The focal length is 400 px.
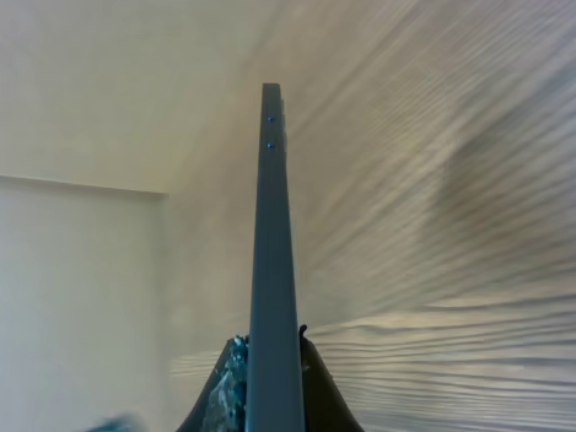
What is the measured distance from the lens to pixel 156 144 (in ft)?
2.422

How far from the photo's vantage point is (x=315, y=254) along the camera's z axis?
0.397 metres

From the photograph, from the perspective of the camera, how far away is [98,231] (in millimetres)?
953

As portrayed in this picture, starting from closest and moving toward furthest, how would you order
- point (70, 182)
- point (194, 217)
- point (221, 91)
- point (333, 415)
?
point (333, 415)
point (221, 91)
point (194, 217)
point (70, 182)

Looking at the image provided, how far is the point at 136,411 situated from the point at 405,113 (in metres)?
0.859

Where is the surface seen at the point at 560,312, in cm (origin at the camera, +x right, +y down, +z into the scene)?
(13.9, 4.9, 20.4)

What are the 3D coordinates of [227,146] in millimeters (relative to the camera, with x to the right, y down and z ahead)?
(-93, -107, 613)

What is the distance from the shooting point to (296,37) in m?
0.444

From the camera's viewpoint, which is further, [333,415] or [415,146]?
[415,146]

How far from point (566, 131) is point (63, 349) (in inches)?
37.51

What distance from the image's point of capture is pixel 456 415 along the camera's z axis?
25.4 cm

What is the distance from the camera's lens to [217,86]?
60.5 centimetres

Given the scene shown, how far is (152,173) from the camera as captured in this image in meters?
0.846

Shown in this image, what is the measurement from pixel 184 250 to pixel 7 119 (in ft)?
1.220

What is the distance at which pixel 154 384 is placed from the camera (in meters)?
0.888

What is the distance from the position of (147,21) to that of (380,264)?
40.2 cm

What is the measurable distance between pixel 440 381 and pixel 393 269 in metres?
0.083

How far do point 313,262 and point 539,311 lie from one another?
21.6cm

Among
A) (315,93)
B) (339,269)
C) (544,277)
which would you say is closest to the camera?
(544,277)

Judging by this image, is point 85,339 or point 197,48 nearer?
point 197,48

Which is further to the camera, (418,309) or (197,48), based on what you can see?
(197,48)

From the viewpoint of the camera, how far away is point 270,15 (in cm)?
48.8

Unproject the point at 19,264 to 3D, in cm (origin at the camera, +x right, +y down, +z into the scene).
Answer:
(-59.1, 10.7, 86.4)
